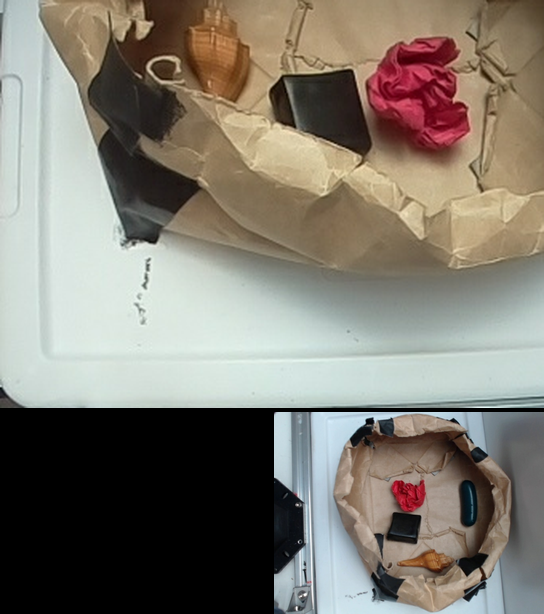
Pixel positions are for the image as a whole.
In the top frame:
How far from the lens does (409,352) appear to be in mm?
271

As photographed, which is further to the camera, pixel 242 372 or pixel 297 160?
pixel 242 372

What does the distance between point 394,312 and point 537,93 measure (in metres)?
0.149

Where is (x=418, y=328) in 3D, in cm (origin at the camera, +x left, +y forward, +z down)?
(-7.8, 27.3, 6.6)

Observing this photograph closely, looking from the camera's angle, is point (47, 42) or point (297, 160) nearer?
point (297, 160)

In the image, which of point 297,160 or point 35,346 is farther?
point 35,346

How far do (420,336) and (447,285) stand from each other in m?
0.031

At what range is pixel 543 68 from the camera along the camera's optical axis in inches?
11.66

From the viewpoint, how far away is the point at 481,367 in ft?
0.874

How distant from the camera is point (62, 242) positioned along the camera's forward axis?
29.6 centimetres

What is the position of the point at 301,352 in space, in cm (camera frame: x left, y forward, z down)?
(-1.5, 27.5, 7.9)

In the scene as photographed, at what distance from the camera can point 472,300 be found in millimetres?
274

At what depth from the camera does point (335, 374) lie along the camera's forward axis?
10.66 inches

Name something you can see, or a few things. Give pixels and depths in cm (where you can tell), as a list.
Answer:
- red paper [421, 91]: 26.7 cm
- white tray [364, 328]: 27.5 cm
- tan seashell [215, 51]: 29.2 cm
- brown paper basin [346, 207]
- black square block [324, 102]: 27.9 cm

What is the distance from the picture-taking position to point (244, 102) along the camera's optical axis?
12.09 inches

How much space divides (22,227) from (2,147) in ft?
0.159

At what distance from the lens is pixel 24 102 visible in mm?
313

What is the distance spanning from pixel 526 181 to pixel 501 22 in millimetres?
93
